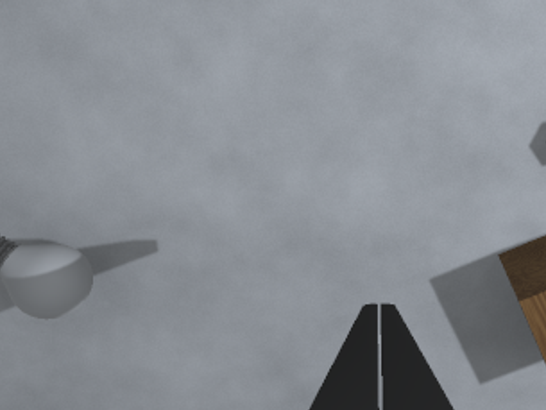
### Quick sanity check: the bulb at (36,274) more than 8 inches out from the camera?
A) Yes
B) No
A)

### distance camera the surface at (520,262)
A) 5.2 inches
B) 2.9 inches
C) 9.6 inches
C)

### Give me the range from the camera to the surface at (310,398).
A) 11.9 inches
B) 19.7 inches
A)

### What's the distance from my viewpoint to the surface at (52,299)?
A) 20.3 inches
B) 10.3 inches
B)

### The surface at (153,246) closer than 20 inches to the lens?
A) Yes
B) No
A)

### What's the spatial distance between the bulb at (36,274) and the surface at (310,398)?
A) 1.7 inches
B) 0.9 inches
C) 3.0 inches
D) 5.5 inches
D)

### Let me check the distance from the surface at (520,262) to the surface at (126,385).
A) 3.8 inches
B) 7.9 inches
B)

### please estimate depth for the surface at (126,385)
A) 12.4 inches
B) 26.1 inches
A)

